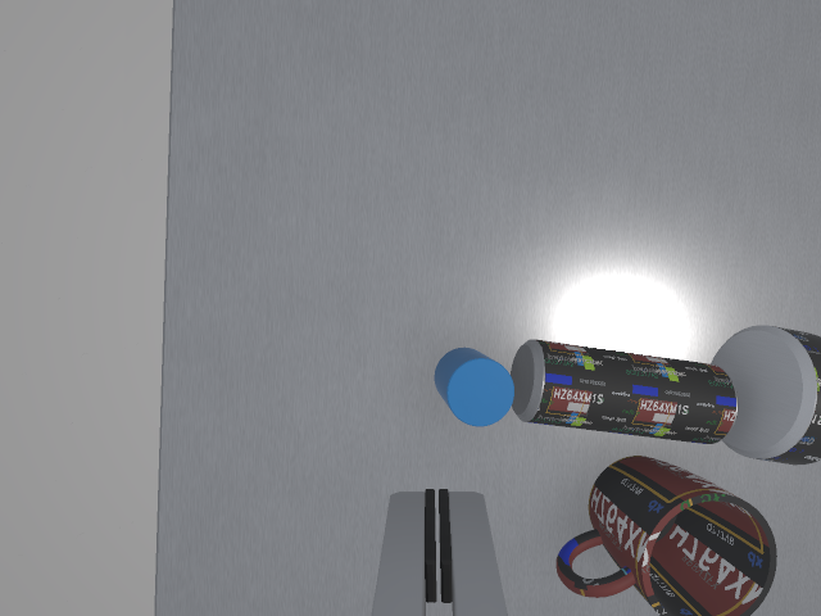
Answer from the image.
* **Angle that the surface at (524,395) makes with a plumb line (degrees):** 1
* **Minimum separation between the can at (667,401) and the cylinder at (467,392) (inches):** 0.4
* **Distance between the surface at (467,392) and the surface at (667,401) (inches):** 4.9
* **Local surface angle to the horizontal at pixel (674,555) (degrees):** 83
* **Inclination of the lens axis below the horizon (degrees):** 84
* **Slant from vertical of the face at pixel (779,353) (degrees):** 0
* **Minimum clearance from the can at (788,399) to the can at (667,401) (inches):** 0.3
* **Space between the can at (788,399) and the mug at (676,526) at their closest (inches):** 1.0
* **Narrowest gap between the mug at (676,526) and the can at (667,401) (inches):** 0.7
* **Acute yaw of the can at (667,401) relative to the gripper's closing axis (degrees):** 10
